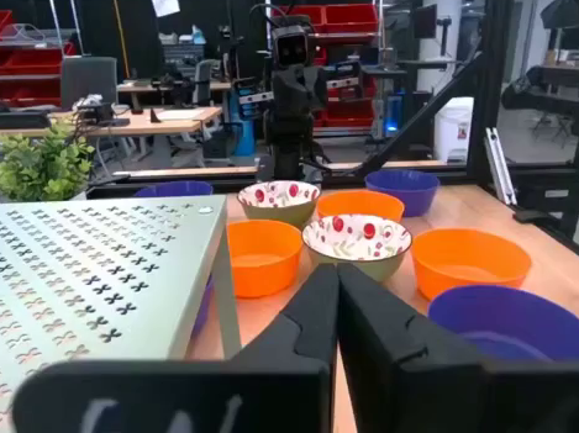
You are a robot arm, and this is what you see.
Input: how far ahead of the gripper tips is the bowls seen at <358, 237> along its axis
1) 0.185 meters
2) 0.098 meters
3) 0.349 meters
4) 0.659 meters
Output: 3)
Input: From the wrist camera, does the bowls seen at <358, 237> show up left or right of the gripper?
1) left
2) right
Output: 2)
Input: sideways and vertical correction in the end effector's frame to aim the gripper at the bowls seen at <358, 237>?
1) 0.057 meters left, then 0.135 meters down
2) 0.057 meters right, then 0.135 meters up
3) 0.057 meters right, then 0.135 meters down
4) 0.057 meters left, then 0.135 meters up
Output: 3)
